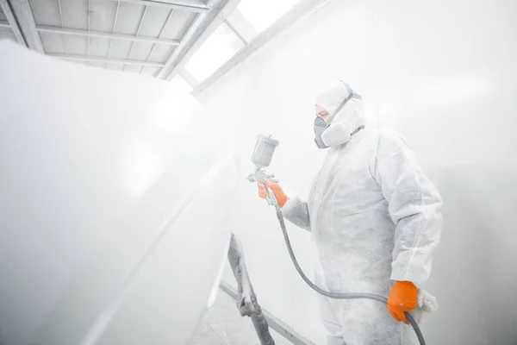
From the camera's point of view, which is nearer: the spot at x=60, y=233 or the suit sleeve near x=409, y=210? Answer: The spot at x=60, y=233.
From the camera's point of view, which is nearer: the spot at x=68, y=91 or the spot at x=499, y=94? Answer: The spot at x=68, y=91.
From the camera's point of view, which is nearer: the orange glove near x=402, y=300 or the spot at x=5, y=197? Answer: The spot at x=5, y=197.
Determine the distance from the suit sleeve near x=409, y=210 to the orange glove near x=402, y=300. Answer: Roughly 0.343 meters.
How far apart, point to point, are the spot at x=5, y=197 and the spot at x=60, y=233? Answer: Roughly 0.133 meters.
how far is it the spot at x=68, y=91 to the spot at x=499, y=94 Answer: Roughly 1.565 meters.
